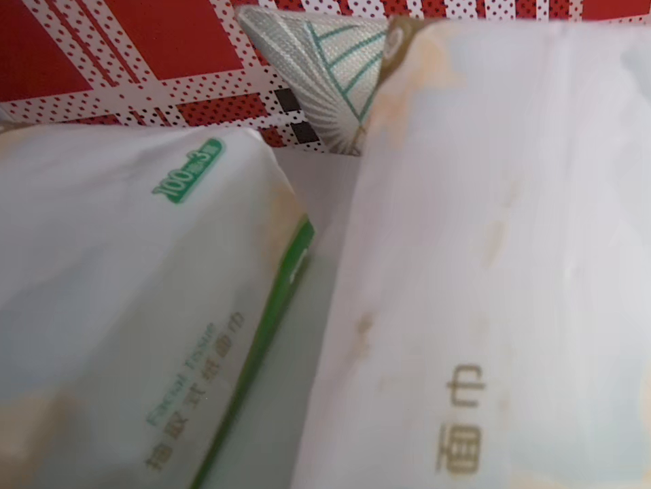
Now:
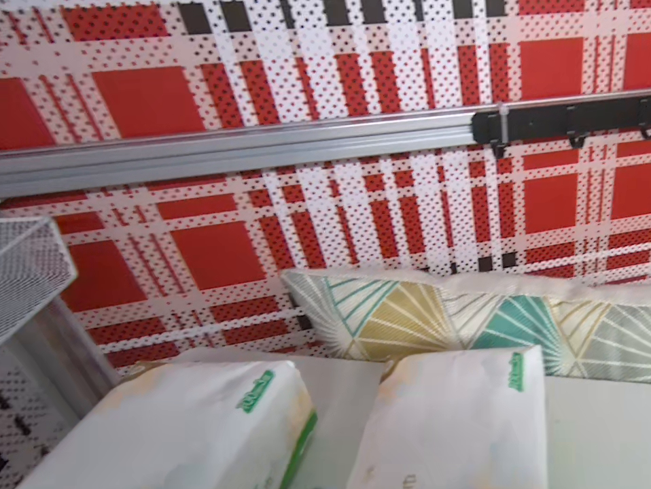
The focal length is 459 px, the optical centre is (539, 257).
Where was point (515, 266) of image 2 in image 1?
hidden
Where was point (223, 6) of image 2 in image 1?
out of view
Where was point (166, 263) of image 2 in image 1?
[103, 36]
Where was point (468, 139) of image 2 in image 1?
out of view
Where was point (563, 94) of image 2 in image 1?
out of view
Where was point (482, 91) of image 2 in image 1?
out of view
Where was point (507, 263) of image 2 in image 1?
hidden
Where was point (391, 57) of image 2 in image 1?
out of view
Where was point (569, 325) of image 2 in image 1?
out of view
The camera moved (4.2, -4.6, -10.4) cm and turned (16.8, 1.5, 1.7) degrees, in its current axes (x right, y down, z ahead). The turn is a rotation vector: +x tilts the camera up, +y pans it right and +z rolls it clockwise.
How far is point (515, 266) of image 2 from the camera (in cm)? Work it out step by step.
In image 1: hidden, so can't triangulate
Depth ≈ 59.4 cm
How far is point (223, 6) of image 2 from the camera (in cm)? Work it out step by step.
In image 1: out of view, so can't triangulate
Depth ≈ 37.5 cm
